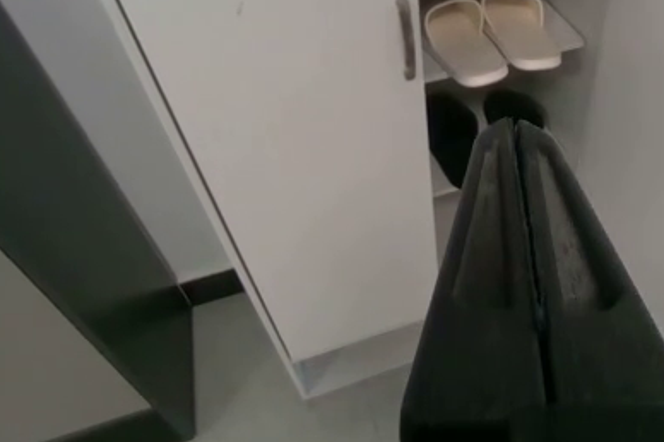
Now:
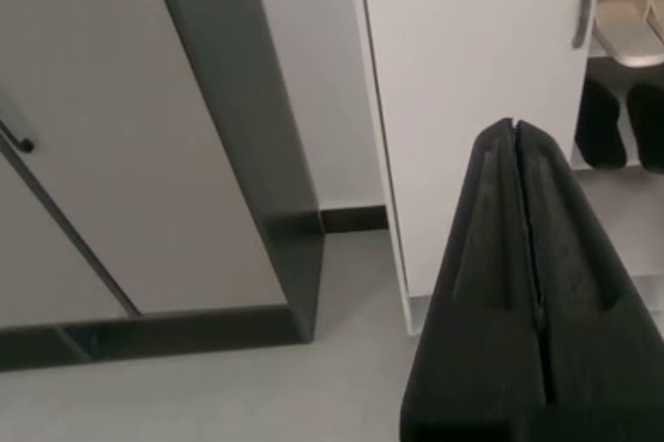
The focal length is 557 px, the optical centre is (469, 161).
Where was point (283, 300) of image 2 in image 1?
[145, 405]
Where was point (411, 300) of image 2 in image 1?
[298, 366]
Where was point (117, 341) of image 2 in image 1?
out of view
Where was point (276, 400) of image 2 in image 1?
out of view
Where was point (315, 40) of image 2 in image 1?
[126, 103]
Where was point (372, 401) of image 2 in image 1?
out of view
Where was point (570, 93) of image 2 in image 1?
[414, 125]
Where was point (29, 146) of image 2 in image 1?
out of view
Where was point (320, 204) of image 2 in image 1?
[178, 277]
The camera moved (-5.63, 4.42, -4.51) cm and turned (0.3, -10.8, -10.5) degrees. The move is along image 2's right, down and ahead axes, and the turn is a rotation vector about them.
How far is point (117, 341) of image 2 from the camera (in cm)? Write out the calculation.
Match in image 1: out of view, so can't triangulate
Depth ≈ 93.0 cm
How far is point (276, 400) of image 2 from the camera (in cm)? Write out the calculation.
Match in image 1: out of view, so can't triangulate
Depth ≈ 89.6 cm
